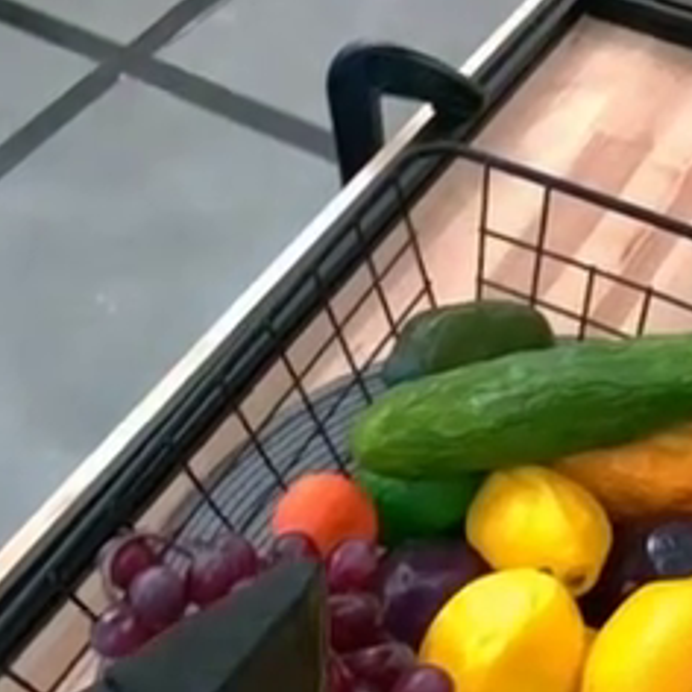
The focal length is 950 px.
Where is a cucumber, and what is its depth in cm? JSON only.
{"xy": [561, 403], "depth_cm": 35.3}
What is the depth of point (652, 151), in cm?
55.2
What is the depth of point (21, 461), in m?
1.451
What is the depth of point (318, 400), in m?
0.462
